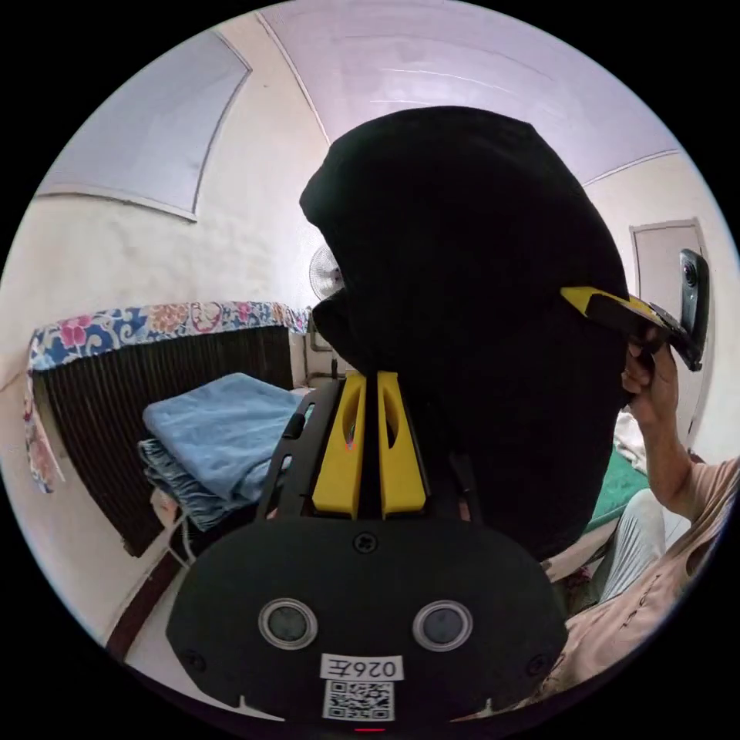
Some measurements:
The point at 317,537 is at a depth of 5 centimeters.
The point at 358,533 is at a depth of 5 centimeters.
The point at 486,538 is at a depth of 4 centimeters.
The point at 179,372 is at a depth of 41 centimeters.
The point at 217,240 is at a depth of 54 centimeters.
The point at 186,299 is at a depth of 47 centimeters.
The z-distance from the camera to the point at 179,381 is 41 centimeters.
